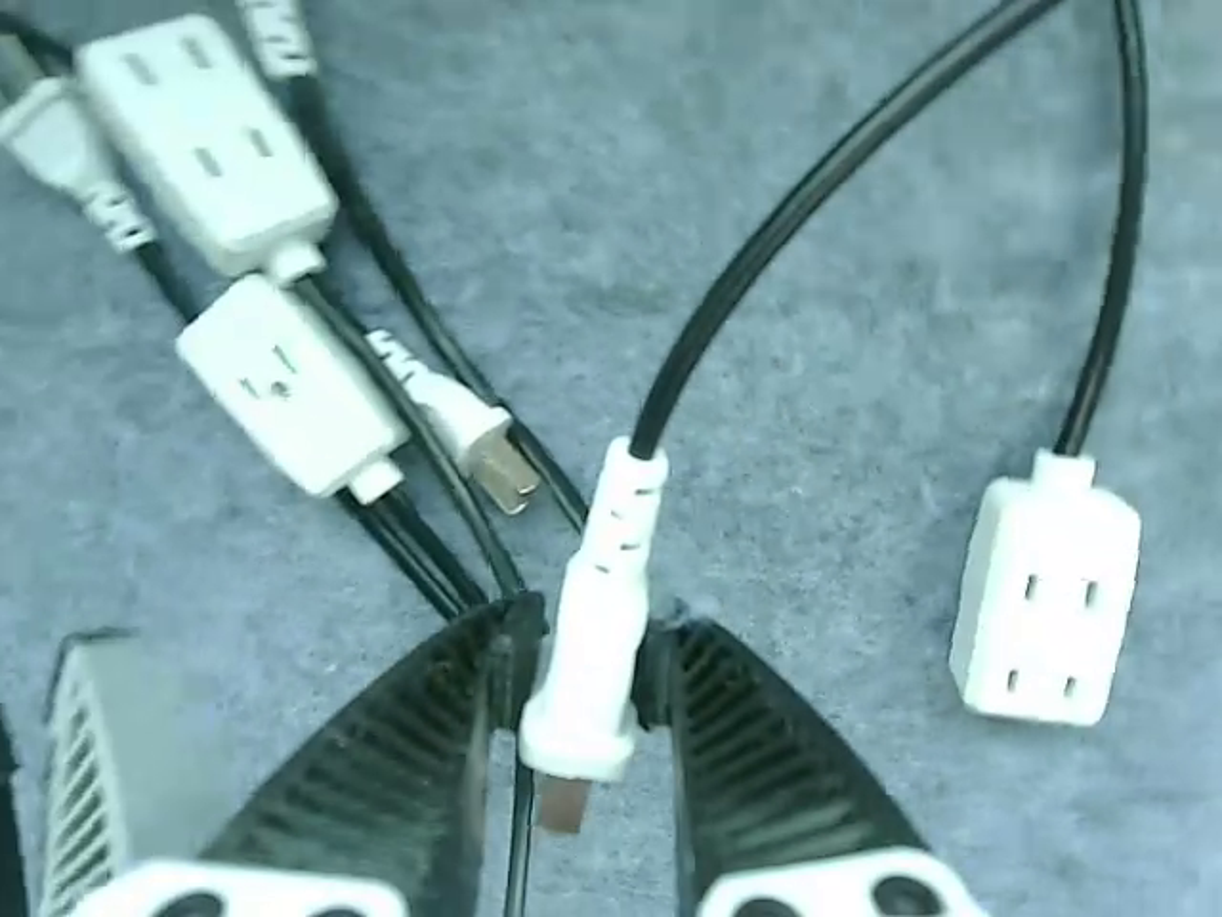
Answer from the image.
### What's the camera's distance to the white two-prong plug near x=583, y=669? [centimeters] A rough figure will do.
The depth is 12cm.

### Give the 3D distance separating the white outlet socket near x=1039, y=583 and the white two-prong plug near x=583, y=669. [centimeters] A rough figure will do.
Roughly 11cm in a straight line.

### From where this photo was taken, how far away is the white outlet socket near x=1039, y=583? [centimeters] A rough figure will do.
Its depth is about 18cm.

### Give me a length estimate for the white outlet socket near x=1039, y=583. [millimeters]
Best guess, 57mm.

